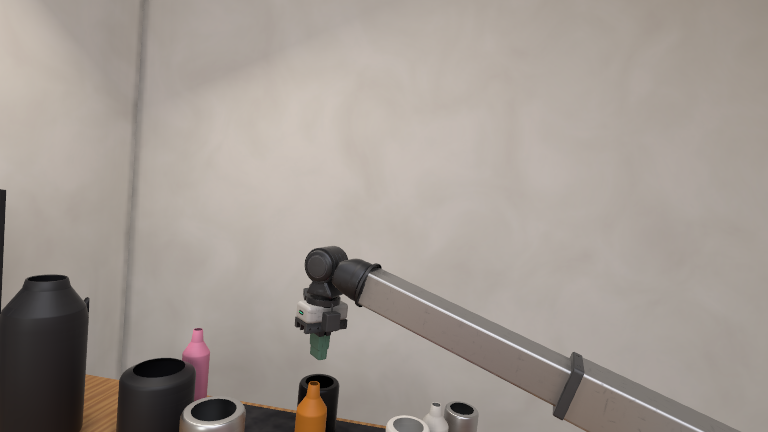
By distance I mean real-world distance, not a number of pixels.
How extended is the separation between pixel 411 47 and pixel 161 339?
5.978ft

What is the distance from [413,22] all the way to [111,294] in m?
1.871

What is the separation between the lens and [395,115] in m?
1.848

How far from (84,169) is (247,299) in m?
0.879

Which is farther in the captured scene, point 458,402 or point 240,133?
point 240,133

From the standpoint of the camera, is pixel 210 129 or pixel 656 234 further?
pixel 210 129

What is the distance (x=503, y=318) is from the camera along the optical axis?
182.3 cm

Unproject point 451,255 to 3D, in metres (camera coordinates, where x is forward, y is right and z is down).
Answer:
(1.842, 0.297, 0.174)

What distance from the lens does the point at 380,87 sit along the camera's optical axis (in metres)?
1.851

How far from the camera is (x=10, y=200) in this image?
146.8 cm

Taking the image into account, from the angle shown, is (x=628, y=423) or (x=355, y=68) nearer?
(x=628, y=423)

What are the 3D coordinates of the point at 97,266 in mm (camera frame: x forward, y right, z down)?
(1877, -1286, 227)

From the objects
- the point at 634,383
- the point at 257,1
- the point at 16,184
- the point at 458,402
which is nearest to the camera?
the point at 634,383

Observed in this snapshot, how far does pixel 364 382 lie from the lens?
1922 millimetres

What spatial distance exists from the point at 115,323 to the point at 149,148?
861mm

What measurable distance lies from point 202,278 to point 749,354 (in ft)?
7.837

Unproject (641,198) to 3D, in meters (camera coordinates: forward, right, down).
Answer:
(1.725, 1.062, -0.072)

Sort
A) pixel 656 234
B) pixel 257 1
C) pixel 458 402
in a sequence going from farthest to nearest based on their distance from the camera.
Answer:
pixel 257 1
pixel 656 234
pixel 458 402

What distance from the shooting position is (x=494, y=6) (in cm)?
177.0

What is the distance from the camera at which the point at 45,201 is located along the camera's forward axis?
5.242 ft

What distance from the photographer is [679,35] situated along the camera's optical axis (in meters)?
1.679

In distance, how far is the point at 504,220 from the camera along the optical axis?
71.03 inches

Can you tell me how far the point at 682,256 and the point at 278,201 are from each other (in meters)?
1.743
